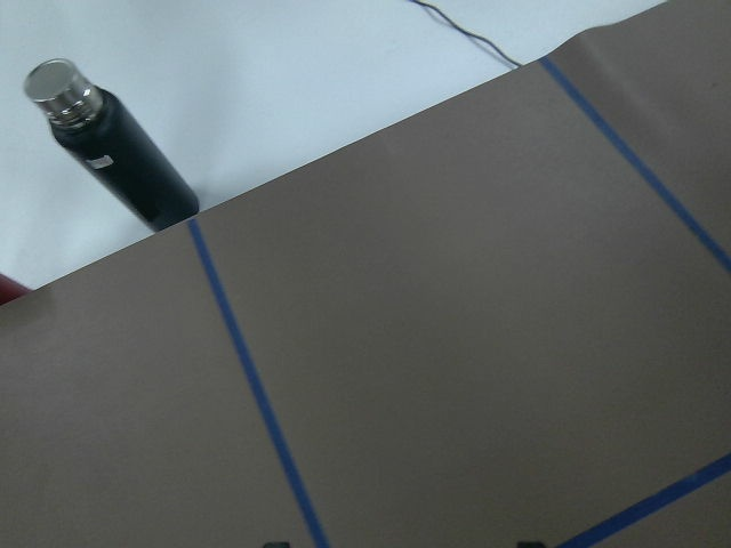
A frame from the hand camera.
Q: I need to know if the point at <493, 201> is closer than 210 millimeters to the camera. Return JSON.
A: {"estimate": false}
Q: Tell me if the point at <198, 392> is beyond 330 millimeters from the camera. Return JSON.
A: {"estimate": true}
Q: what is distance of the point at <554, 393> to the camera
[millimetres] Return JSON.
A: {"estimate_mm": 419}
